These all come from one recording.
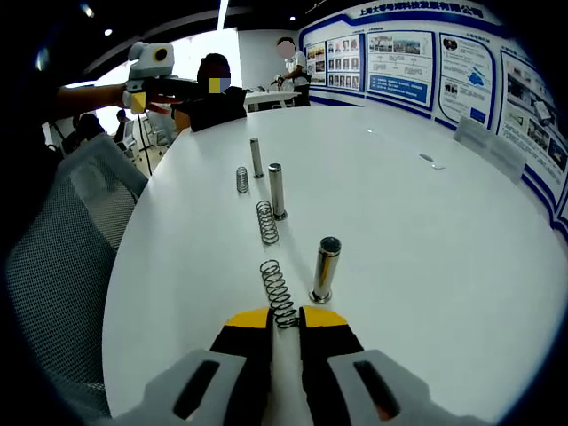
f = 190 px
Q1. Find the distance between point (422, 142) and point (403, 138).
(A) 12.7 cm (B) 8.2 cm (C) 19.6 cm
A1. (B) 8.2 cm

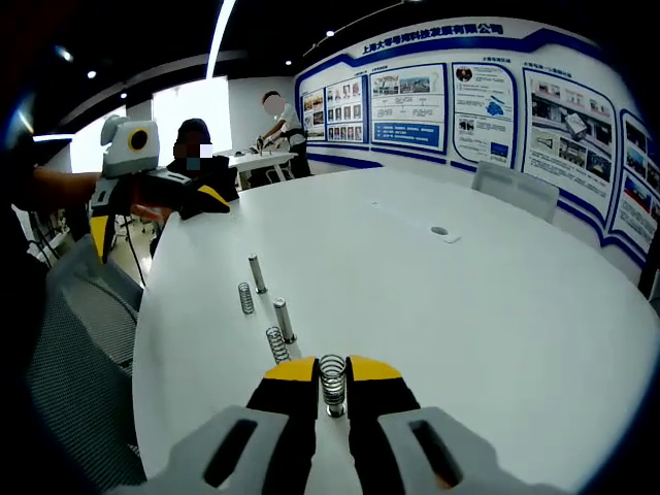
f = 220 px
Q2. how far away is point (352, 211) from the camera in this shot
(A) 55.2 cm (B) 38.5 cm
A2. (A) 55.2 cm

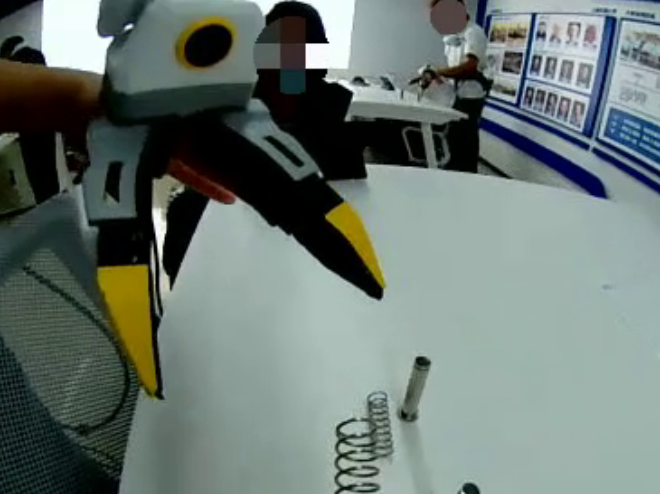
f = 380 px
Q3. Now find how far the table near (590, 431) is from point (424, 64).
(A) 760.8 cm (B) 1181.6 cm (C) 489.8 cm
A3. (C) 489.8 cm

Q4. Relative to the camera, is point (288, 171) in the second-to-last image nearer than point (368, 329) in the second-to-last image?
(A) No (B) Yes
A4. (A) No

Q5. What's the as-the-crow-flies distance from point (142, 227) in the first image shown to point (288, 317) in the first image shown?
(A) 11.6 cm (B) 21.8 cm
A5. (B) 21.8 cm

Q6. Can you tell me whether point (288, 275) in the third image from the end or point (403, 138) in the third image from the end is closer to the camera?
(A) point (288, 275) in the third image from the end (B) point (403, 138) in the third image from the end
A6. (A) point (288, 275) in the third image from the end

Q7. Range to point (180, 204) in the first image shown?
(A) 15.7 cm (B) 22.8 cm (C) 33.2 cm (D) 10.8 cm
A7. (B) 22.8 cm

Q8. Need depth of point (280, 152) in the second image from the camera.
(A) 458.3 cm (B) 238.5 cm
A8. (B) 238.5 cm

